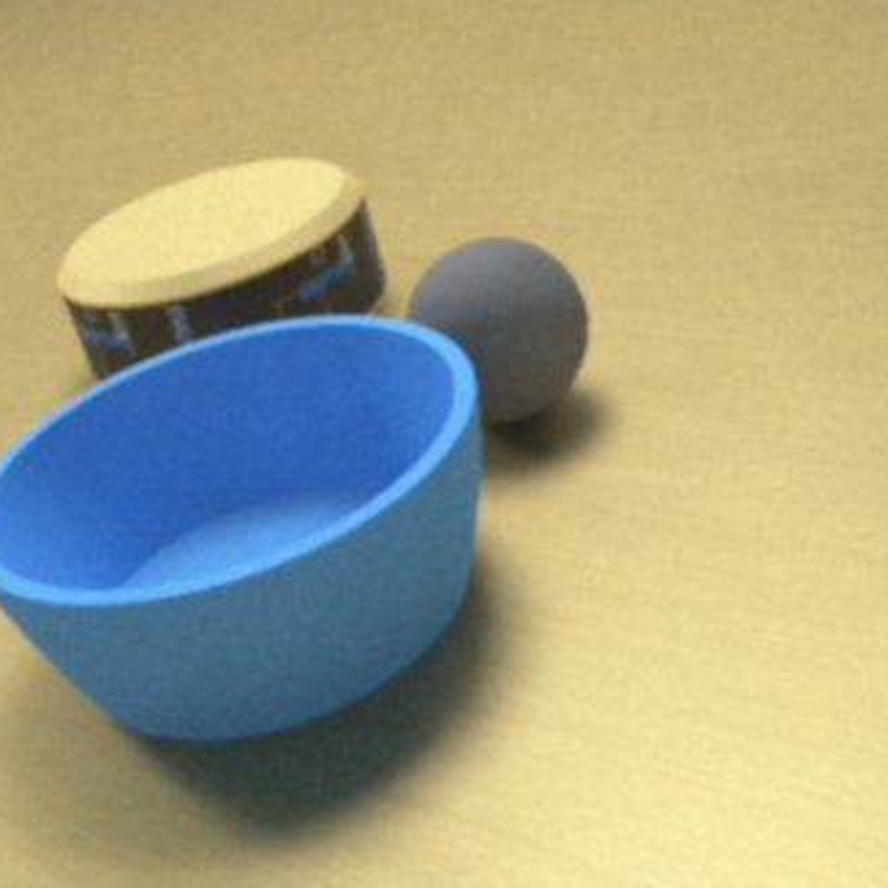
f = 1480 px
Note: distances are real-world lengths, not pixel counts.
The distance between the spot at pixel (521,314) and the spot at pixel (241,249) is 9.1 centimetres.
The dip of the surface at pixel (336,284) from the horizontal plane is 90°.
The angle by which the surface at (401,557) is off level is 78°.
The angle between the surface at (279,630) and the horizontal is 77°.
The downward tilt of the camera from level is 29°.
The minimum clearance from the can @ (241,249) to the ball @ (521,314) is 4.5 centimetres.
